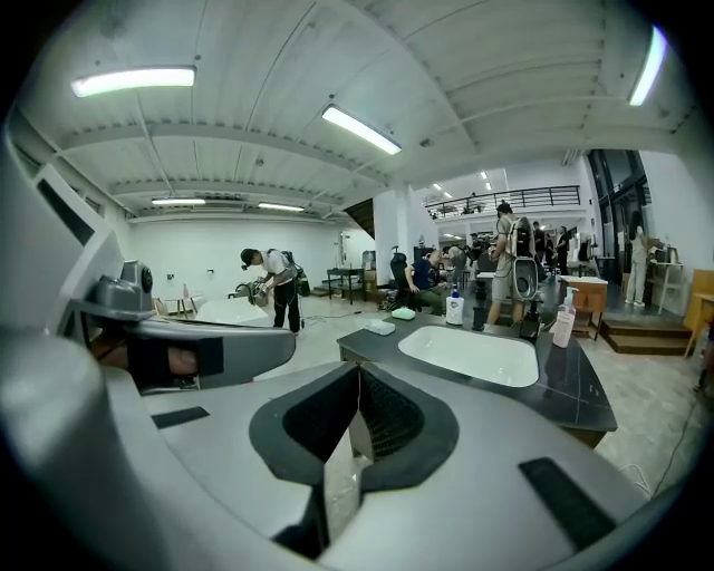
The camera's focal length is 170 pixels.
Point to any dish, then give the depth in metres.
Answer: (379, 327), 0.6 m
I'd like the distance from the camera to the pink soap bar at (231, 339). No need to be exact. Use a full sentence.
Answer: I can't answer that: there isn't a pink soap bar in the photo.
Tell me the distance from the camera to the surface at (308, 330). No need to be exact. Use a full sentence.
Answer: The estimated depth of the surface at (308, 330) from the camera is 2.5 m.
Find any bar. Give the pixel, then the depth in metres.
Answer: (403, 315), 0.8 m
